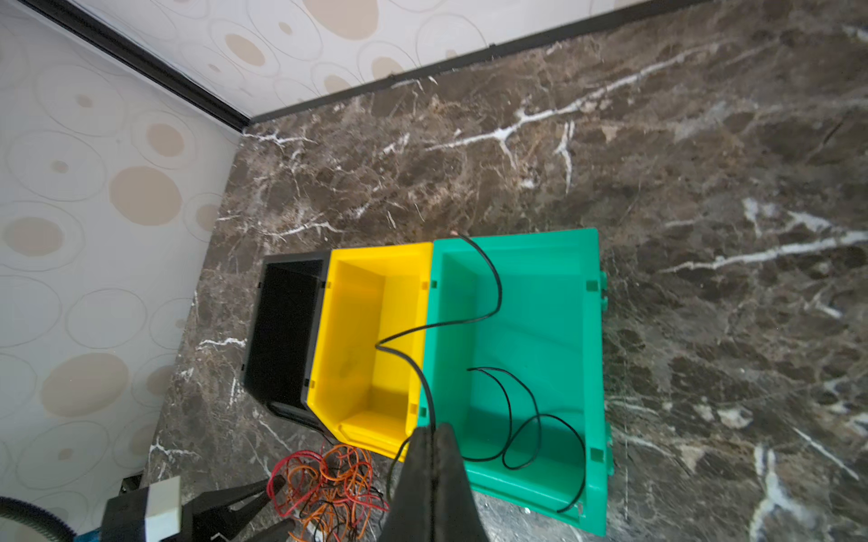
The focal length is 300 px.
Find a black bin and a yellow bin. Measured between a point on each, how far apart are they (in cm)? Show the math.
Black bin: pixel (287, 309), depth: about 38.7 cm
Yellow bin: pixel (363, 388), depth: about 33.1 cm
Difference in the image plane: about 13.2 cm
Depth difference = 38.7 - 33.1 = 5.6 cm
Straight-line distance = sqrt(difference in the image plane^2 + depth difference^2) = sqrt(13.2^2 + 5.6^2) = 14.3 cm
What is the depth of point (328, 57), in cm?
47.5
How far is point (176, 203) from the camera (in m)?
0.629
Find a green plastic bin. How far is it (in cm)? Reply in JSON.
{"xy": [540, 339], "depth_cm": 26.3}
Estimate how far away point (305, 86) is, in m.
0.551
